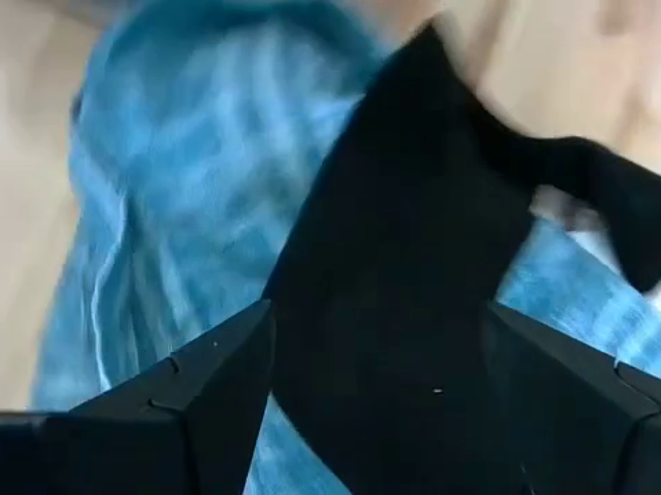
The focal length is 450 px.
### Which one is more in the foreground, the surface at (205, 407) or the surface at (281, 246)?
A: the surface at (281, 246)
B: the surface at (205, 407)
B

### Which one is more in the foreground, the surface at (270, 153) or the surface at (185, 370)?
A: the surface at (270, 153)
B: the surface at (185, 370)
B

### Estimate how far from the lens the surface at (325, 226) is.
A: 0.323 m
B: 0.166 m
B

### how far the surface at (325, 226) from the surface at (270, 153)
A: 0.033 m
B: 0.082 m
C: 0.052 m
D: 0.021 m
A

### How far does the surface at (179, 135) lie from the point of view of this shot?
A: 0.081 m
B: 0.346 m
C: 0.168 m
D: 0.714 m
C

